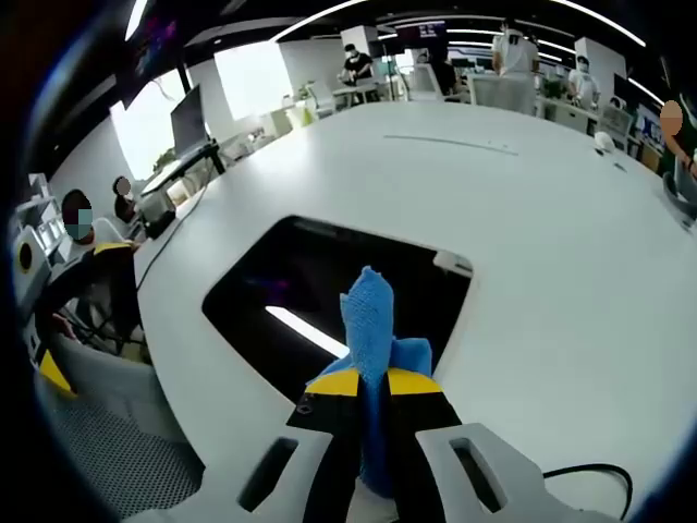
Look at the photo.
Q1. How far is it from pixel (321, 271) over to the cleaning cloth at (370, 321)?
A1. About 4.0 inches.

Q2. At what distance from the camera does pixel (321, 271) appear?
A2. About 7.9 inches.

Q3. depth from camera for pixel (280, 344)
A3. About 6.2 inches.

